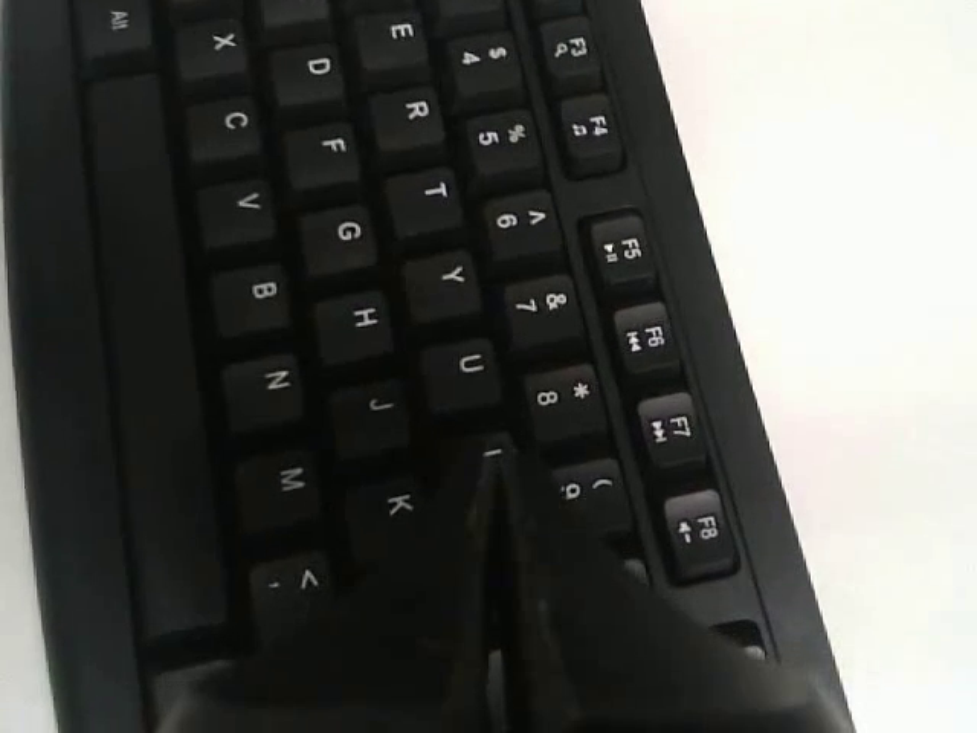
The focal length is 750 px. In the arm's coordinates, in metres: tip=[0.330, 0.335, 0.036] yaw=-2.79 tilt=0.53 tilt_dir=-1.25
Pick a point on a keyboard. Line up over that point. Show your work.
Keyboard: at (333, 245)
Where the gripper would land: (491, 534)
Error right in the image ~ -0.033 m
Error up in the image ~ 0.057 m
Image right, in the arm's axes = (cos(yaw), sin(yaw)) = (cos(-2.79), sin(-2.79)) = (-0.939, -0.344)
Image up, in the arm's axes = (-sin(yaw), cos(yaw)) = (0.344, -0.939)
Move = error right * image right + error up * image up = -0.033 * (-0.939, -0.344) + 0.057 * (0.344, -0.939) = (0.051, -0.042) m
Target = tip + move = (0.330, 0.335) + (0.051, -0.042) = (0.381, 0.293) m
Distance to move = sqrt(0.051**2 + (-0.042)**2) = 0.066 m
Lined up before moving (within 0.02 m)? 0.066 >= 0.02, so no
